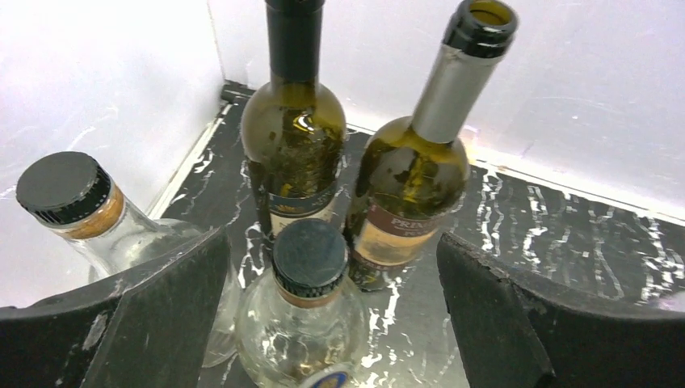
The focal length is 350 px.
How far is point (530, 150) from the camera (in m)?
0.472
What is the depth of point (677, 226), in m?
0.462
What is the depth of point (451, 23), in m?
0.152
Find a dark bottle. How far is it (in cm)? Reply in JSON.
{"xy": [412, 178], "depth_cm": 21.5}
